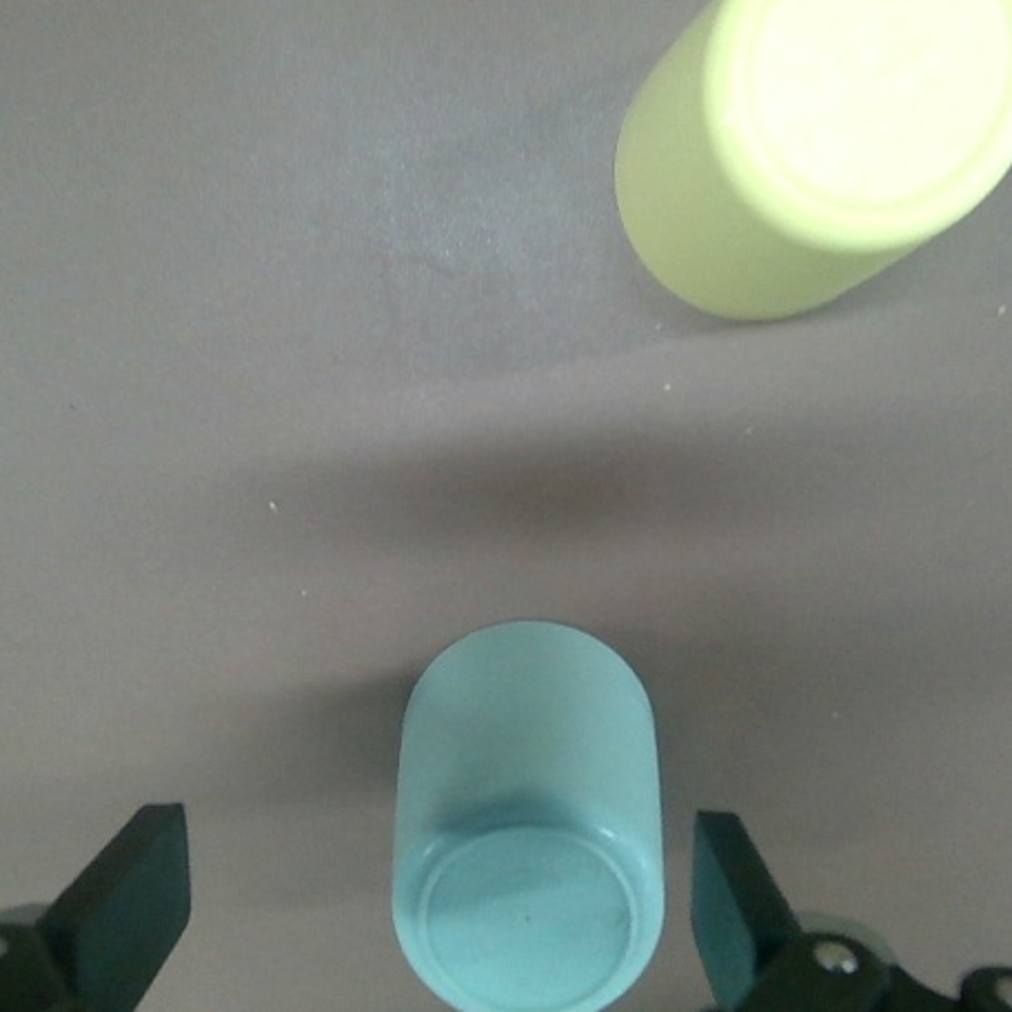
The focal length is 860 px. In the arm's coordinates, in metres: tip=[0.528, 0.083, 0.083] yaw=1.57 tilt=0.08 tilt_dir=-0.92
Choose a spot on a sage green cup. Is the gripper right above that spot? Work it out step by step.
Sage green cup: at (527, 848)
Going straight down, the gripper lands at: (456, 796)
Gap right in the image: about 0.015 m
Gap up in the image: about -0.008 m
Image right, in the arm's axes = (cos(yaw), sin(yaw)) = (cos(1.57), sin(1.57)) = (0.001, 1.000)
Image up, in the arm's axes = (-sin(yaw), cos(yaw)) = (-1.000, 0.001)
Move = gap right * image right + gap up * image up = 0.015 * (0.001, 1.000) + (-0.008) * (-1.000, 0.001) = (0.008, 0.015) m
Target = tip + move = (0.528, 0.083) + (0.008, 0.015) = (0.536, 0.098) m
Length of the move = sqrt(0.008^2 + 0.015^2) = 0.017 m
Lined up (within 0.02 m)? 0.017 < 0.02, so yes
